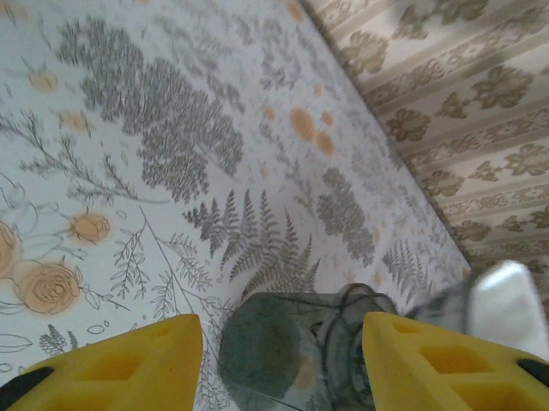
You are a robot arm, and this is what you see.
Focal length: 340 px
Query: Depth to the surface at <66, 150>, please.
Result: Around 20.1 cm.
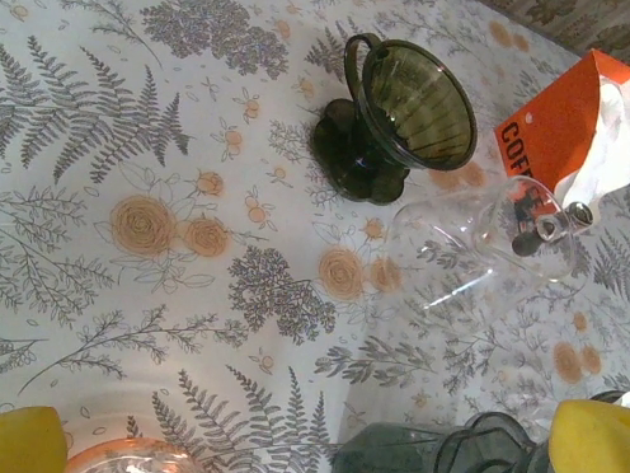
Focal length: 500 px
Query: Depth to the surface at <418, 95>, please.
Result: Around 39.3 cm.
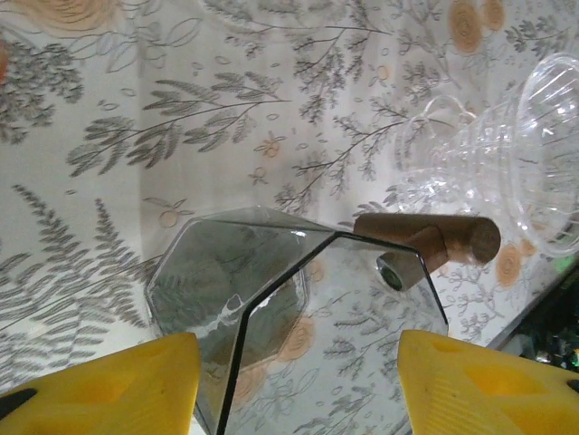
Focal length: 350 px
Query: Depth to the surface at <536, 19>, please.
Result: Around 31.2 cm.
